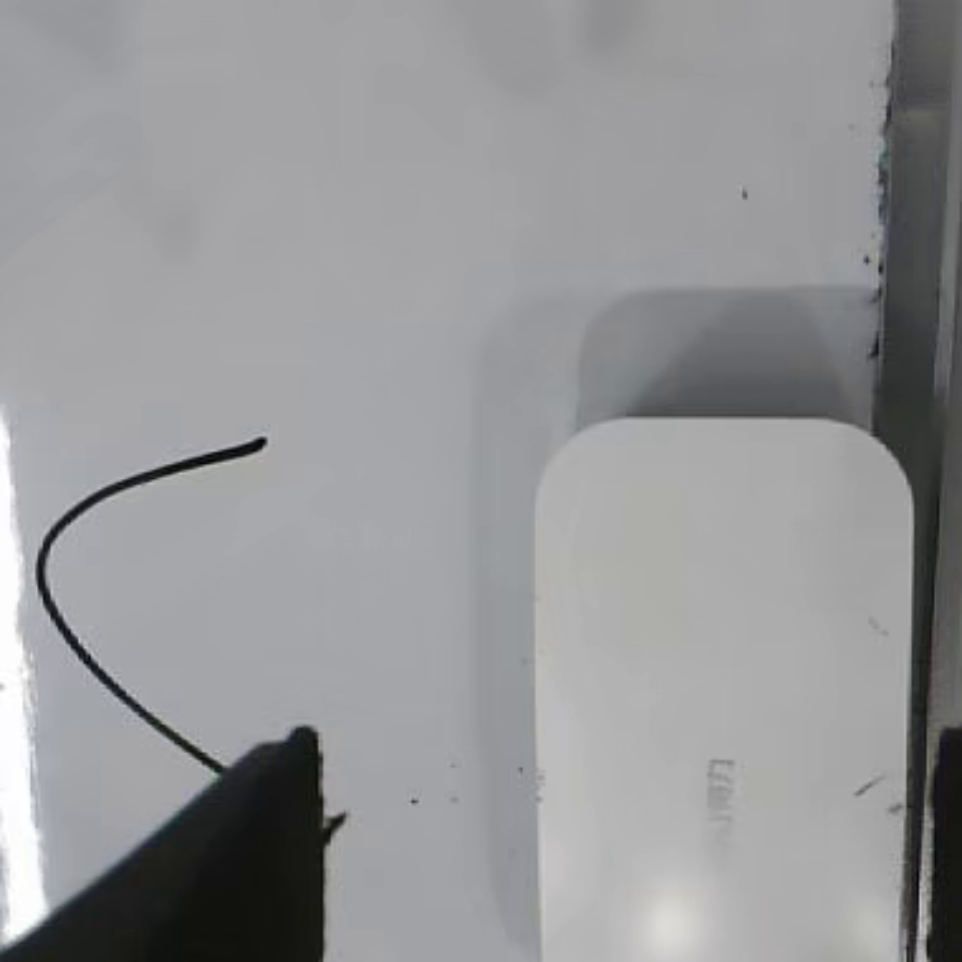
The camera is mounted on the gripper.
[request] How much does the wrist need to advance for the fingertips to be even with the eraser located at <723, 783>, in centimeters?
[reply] 7.1 cm
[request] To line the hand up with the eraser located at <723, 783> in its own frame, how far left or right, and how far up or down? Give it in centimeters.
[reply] right 1.8 cm; down 4.6 cm
